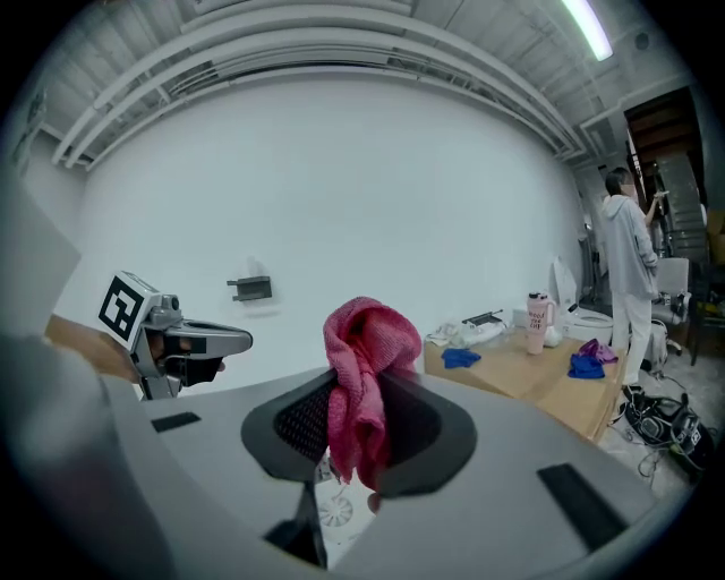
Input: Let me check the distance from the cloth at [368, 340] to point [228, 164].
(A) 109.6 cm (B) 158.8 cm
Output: A
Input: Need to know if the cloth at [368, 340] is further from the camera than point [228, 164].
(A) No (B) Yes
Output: A
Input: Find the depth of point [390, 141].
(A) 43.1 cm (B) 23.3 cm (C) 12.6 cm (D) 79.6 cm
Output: D
